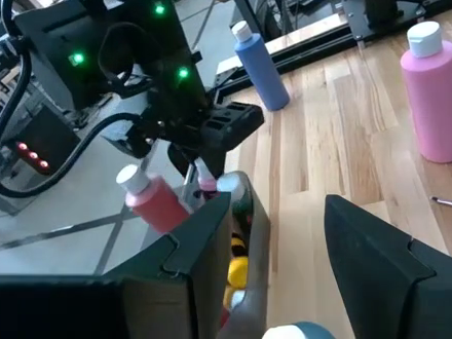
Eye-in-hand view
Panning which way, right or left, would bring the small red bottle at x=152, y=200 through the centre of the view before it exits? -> Left.
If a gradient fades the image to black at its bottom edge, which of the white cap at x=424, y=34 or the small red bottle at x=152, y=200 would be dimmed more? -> The small red bottle.
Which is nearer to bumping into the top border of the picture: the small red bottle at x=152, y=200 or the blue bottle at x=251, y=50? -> The blue bottle.
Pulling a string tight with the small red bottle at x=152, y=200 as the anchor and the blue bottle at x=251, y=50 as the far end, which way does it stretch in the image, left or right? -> Right.
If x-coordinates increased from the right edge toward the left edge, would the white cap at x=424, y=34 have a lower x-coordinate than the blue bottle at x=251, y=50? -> Yes.
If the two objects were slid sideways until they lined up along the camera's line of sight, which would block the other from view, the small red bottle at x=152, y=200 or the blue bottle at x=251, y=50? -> The small red bottle.
